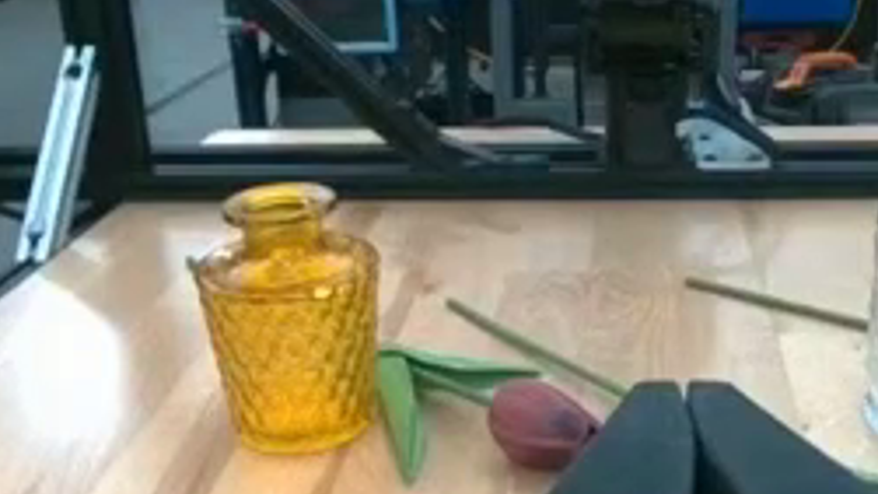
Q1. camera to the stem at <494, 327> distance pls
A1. About 0.562 m.

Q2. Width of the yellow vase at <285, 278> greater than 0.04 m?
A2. Yes.

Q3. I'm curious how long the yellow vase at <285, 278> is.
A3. About 0.107 m.

